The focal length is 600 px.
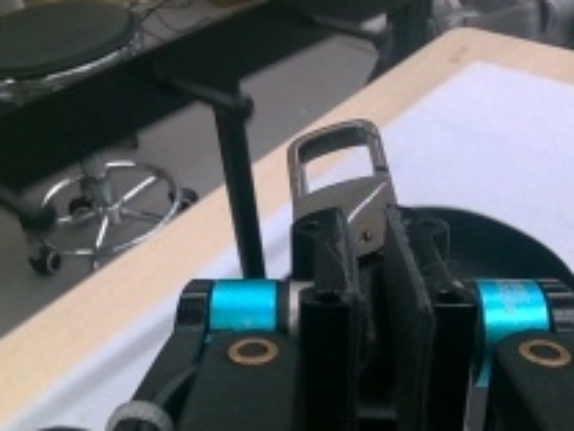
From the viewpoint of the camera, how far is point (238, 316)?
0.296ft

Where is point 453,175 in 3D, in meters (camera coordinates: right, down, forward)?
(0.127, -0.030, 0.453)

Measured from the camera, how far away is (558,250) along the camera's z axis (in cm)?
38.2

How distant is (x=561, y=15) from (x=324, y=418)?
6.578 ft

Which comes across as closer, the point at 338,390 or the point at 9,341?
the point at 338,390

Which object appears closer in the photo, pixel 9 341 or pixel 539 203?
pixel 9 341

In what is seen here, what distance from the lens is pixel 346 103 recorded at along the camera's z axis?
1.900ft

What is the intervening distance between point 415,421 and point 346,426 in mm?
10

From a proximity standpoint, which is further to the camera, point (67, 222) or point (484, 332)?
point (67, 222)

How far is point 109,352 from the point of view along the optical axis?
0.351 metres

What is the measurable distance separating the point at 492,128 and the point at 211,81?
358mm

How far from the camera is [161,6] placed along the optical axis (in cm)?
257.3

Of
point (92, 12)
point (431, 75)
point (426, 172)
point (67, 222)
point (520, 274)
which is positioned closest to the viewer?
point (520, 274)

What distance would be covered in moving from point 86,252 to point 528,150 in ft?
3.794

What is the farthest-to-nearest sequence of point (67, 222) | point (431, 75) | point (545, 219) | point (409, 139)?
point (67, 222) → point (431, 75) → point (409, 139) → point (545, 219)

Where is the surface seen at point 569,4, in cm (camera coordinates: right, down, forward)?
(85.3, -63.3, 180.2)

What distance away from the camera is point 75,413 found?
31.8 centimetres

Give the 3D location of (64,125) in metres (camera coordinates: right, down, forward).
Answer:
(-0.064, -0.026, 0.177)

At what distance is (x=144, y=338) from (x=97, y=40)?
2.569 feet

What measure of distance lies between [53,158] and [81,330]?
22.5 centimetres

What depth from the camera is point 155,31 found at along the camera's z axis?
2.372 metres

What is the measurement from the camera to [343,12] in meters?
0.237

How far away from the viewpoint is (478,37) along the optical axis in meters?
0.676
